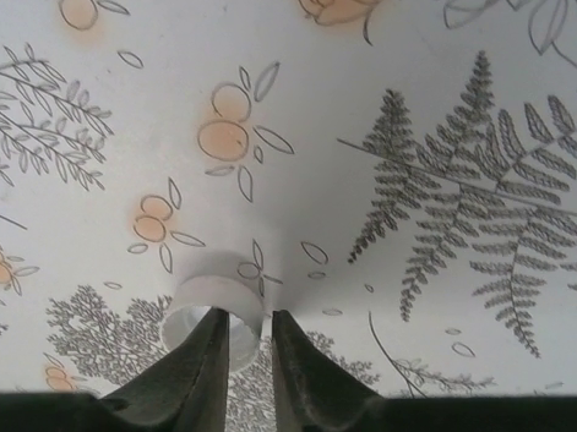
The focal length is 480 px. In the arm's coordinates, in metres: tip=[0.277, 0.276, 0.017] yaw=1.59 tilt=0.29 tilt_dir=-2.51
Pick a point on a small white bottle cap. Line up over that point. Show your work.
Small white bottle cap: at (206, 293)
Spot straight below the gripper: (250, 316)
Gap right in the image: about -0.013 m
Gap up in the image: about 0.008 m
Image right, in the arm's axes = (cos(yaw), sin(yaw)) = (cos(1.59), sin(1.59)) = (-0.019, 1.000)
Image up, in the arm's axes = (-sin(yaw), cos(yaw)) = (-1.000, -0.019)
Move = gap right * image right + gap up * image up = -0.013 * (-0.019, 1.000) + 0.008 * (-1.000, -0.019) = (-0.008, -0.013) m
New position = tip + move = (0.277, 0.276) + (-0.008, -0.013) = (0.269, 0.263) m
Distance to move = sqrt((-0.008)^2 + (-0.013)^2) = 0.015 m
Already lined up (within 0.02 m)? 0.015 < 0.02, so yes
